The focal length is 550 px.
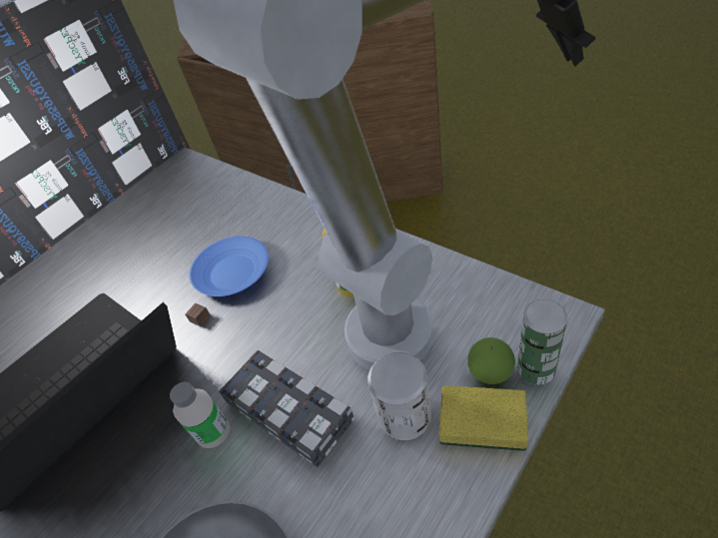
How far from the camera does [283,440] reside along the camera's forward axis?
2.452 feet

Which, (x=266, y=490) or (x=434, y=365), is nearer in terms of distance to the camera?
(x=266, y=490)

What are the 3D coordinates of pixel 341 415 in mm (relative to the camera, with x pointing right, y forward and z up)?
(-24, 735, -197)

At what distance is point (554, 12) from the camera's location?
0.792 m

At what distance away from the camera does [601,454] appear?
5.168 ft

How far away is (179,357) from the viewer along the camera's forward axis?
0.887 m

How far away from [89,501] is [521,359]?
0.616 meters

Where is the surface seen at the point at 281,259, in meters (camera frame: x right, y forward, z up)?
(-0.141, 1.001, 0.018)

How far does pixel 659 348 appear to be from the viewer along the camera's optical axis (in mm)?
1769

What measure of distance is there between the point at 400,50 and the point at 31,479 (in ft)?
5.558

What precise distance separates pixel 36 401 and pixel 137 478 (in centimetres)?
23.2

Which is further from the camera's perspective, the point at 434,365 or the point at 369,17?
the point at 434,365

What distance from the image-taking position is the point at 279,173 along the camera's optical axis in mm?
2068

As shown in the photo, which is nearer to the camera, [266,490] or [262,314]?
[266,490]

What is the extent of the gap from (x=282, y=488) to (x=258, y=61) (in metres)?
0.543

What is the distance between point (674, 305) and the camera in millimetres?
1867

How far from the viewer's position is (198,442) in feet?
2.517
